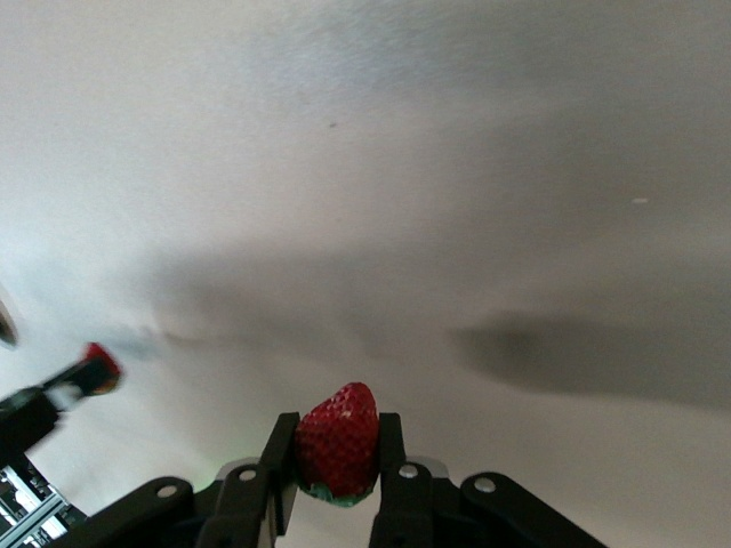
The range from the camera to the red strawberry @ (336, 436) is 0.134 m.
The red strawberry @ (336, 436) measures 0.026 m across.
